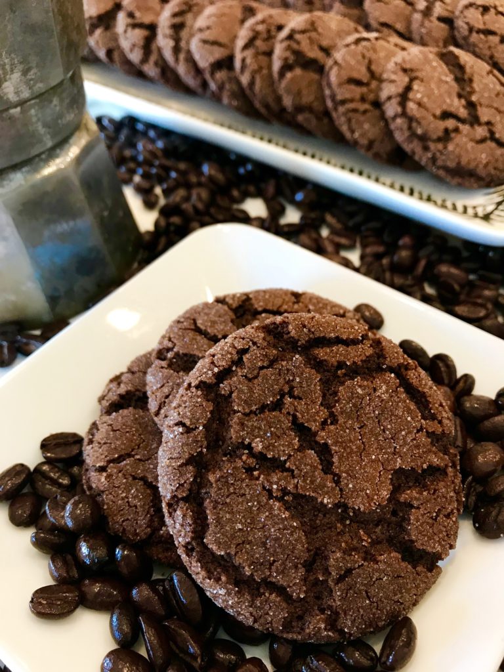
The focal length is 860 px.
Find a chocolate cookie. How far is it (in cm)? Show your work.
Location: (312, 478)
Edges: (272, 319), (349, 637)
Span in pixels = sqrt((349 - 272)^2 + (637 - 319)^2) = 327 px
Real span ≈ 6.9 cm
Depth = focal length * real span / span in pixels = 860 * 6.9 / 327 = 18.1 cm
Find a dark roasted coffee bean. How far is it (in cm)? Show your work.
Location: (184, 597)
Edges: (172, 571), (196, 625)
Span in pixels = sqrt((196 - 172)^2 + (625 - 571)^2) = 59 px
Real span ≈ 1.2 cm
Depth = focal length * real span / span in pixels = 860 * 1.2 / 59 = 17.5 cm
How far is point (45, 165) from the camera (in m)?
0.237
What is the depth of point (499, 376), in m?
0.221
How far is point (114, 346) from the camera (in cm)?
23.4
